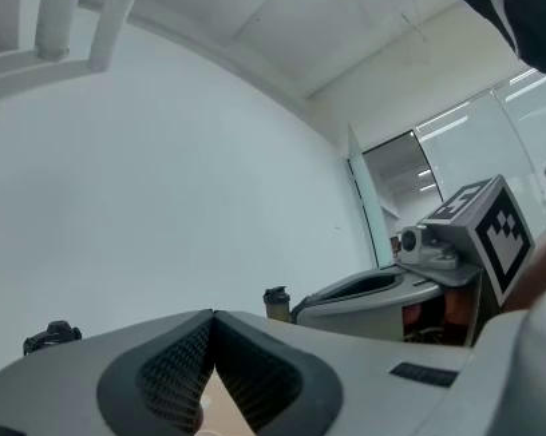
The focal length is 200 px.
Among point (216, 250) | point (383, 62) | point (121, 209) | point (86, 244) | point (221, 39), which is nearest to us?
point (86, 244)

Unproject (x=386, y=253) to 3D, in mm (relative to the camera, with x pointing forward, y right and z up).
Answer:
(2246, 1283, -400)

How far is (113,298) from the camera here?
1.414ft

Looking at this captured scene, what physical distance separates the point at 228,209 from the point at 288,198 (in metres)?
0.521

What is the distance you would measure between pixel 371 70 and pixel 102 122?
3.264m

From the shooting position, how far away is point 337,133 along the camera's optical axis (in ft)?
9.066

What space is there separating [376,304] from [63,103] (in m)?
0.920

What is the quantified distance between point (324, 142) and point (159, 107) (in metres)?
1.976

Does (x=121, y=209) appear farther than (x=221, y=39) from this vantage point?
No

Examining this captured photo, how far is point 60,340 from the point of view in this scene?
176 mm

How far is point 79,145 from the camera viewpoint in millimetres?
428

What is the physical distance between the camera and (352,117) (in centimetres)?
263.8

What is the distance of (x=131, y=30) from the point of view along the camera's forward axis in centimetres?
66.0

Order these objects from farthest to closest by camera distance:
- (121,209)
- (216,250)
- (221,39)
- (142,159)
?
1. (221,39)
2. (216,250)
3. (142,159)
4. (121,209)

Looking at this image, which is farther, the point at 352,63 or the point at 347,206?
the point at 352,63

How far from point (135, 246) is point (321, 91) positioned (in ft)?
10.863

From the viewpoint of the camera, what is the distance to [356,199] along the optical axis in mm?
2534

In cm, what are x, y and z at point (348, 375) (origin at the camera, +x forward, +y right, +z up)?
(5.2, 2.4, -4.5)

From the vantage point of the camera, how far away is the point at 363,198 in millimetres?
2550

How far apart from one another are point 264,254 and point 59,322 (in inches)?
32.91

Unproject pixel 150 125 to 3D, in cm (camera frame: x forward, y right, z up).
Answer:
(65.7, -47.6, 37.9)

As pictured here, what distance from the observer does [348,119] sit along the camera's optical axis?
8.780 ft

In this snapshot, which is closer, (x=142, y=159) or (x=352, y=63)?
(x=142, y=159)
